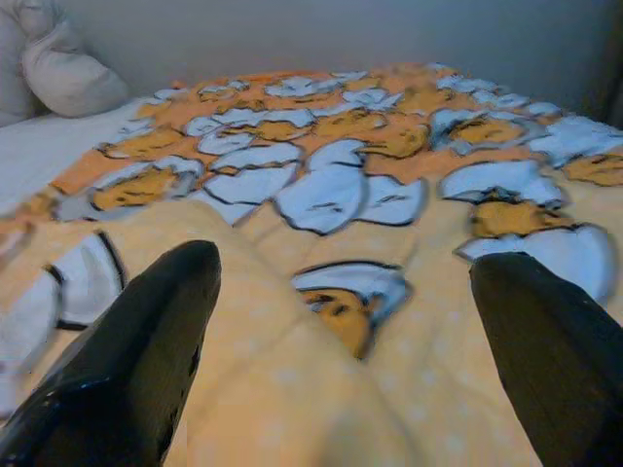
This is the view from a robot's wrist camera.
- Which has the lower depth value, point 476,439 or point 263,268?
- point 476,439
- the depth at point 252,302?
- 22.6 centimetres
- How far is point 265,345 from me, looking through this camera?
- 19.8 centimetres
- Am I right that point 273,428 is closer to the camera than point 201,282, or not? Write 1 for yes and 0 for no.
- 0
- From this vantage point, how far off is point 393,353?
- 26.3 centimetres
